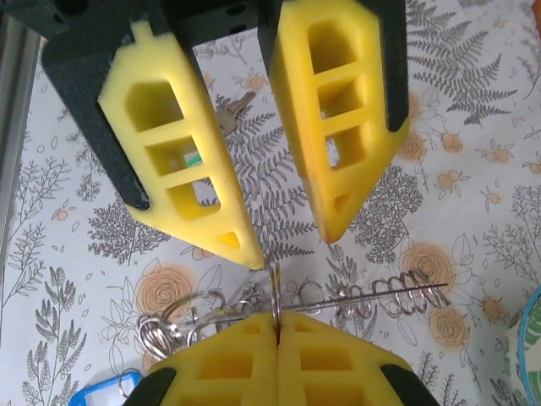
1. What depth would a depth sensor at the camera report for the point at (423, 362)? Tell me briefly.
Its depth is about 8.9 inches.
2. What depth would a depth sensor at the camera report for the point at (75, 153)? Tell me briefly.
Its depth is about 10.4 inches.
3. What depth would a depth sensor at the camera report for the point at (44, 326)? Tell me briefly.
Its depth is about 8.7 inches.
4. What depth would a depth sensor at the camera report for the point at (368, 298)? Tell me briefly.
Its depth is about 9.4 inches.
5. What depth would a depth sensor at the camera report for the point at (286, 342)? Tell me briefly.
Its depth is about 2.8 inches.
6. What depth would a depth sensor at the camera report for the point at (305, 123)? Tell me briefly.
Its depth is about 3.1 inches.
